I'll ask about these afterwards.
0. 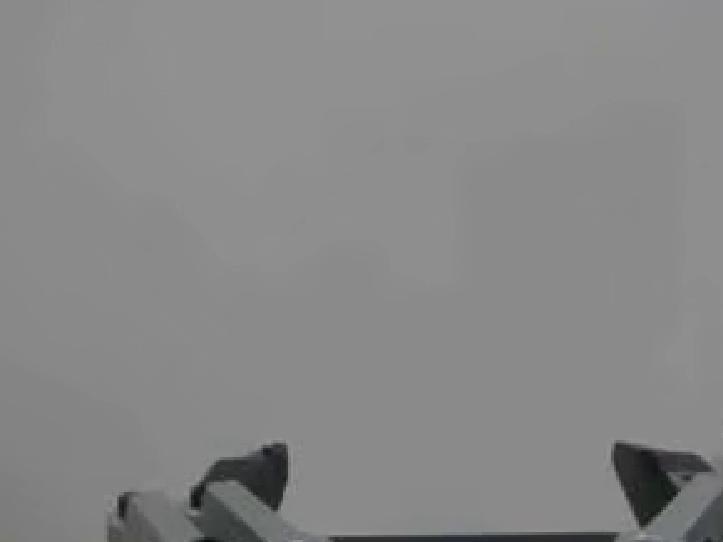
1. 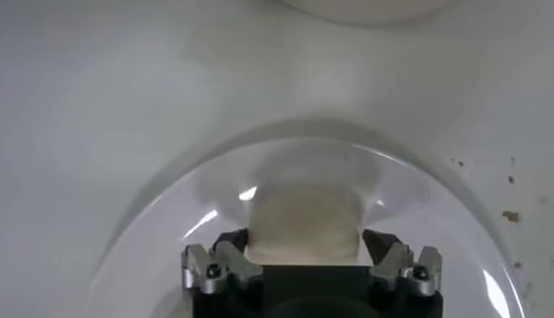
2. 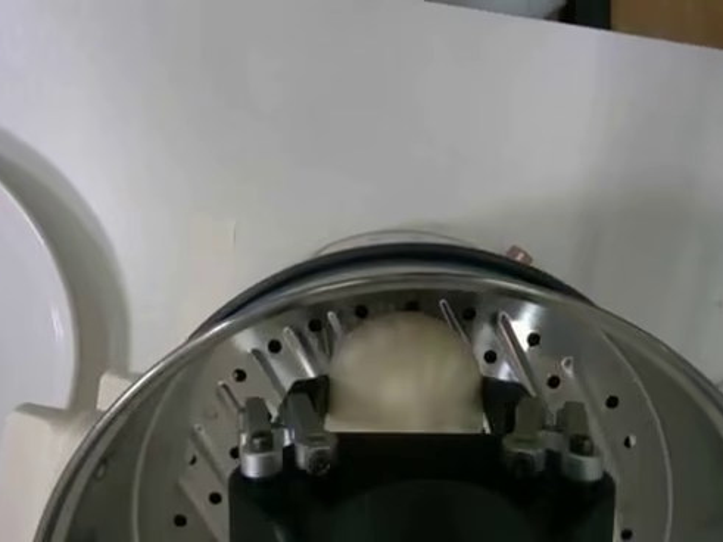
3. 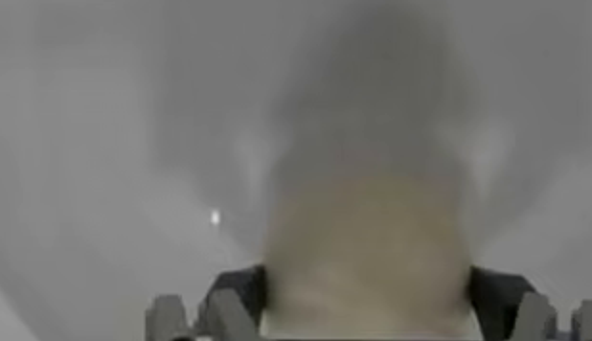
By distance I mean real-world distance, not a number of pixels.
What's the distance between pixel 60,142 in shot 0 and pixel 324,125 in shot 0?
Going straight from pixel 60,142 in shot 0 to pixel 324,125 in shot 0 covers 21.2 cm.

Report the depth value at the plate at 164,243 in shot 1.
The plate at 164,243 in shot 1 lies at roughly 22.8 cm from the camera.

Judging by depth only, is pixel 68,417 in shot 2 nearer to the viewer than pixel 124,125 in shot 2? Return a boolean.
true

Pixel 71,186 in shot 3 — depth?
Pixel 71,186 in shot 3 lies at roughly 23.8 cm from the camera.

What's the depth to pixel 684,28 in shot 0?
Pixel 684,28 in shot 0 lies at roughly 60.1 cm from the camera.

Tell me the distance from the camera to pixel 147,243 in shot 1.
From the look of it, pixel 147,243 in shot 1 is 22.5 cm from the camera.

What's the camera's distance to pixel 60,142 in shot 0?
The camera depth at pixel 60,142 in shot 0 is 66.3 cm.

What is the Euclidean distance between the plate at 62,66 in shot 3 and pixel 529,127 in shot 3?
The distance of the plate at 62,66 in shot 3 from pixel 529,127 in shot 3 is about 17.6 cm.

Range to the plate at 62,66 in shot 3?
The camera is separated from the plate at 62,66 in shot 3 by 23.3 cm.

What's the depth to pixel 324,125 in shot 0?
The camera sees pixel 324,125 in shot 0 at a depth of 63.7 cm.

